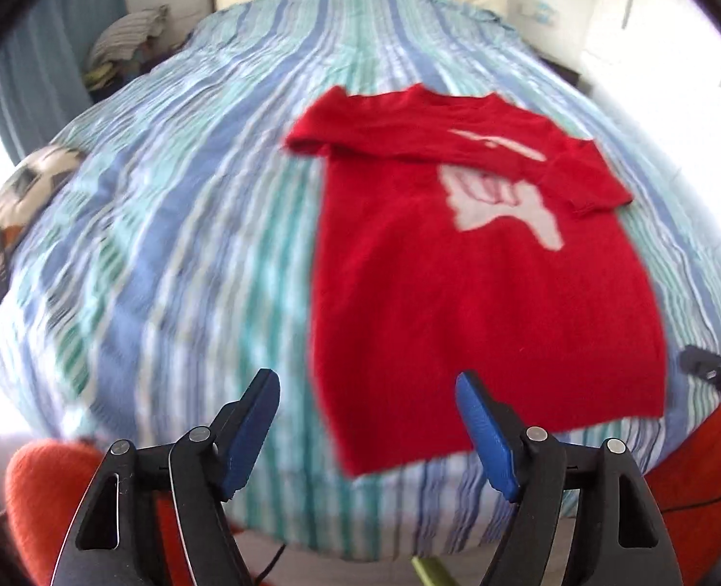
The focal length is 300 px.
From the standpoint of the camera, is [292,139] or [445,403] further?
[292,139]

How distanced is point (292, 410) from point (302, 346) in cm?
4.0

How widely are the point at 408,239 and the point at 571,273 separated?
13.9 centimetres

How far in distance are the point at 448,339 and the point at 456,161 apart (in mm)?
188

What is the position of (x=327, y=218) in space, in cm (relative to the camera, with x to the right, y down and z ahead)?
(-2.5, -5.6, 21.9)

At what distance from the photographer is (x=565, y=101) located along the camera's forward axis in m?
0.435

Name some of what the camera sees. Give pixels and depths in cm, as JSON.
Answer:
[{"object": "white chest motif", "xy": [503, 204], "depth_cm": 23.7}, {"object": "striped sheet", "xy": [186, 244], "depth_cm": 21.4}, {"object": "sweater", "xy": [485, 284], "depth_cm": 19.3}]

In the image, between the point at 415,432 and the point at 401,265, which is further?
the point at 401,265

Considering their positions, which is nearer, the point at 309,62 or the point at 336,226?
the point at 336,226

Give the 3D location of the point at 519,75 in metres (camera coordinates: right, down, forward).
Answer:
(0.390, -0.540, 0.513)

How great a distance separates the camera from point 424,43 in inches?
25.94

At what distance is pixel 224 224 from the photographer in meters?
0.224

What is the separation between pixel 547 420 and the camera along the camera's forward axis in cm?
14.7

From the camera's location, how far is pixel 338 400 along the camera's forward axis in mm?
158

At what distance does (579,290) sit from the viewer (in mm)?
190

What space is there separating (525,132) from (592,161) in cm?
10.3

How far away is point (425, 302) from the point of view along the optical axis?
0.616 ft

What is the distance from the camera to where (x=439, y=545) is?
0.400 feet
